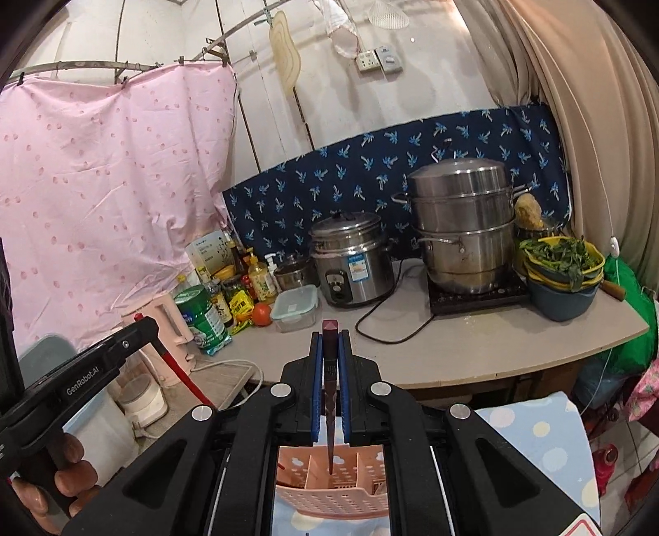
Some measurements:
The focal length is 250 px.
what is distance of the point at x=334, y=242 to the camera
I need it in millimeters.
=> ~740 mm
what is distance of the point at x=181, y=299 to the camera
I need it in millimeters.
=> ~705 mm
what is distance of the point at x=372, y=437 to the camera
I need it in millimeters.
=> ~66 mm
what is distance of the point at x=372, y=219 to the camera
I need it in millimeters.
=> ~743 mm
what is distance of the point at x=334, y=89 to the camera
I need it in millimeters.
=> ~868 mm
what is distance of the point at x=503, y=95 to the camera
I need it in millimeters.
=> ~636 mm
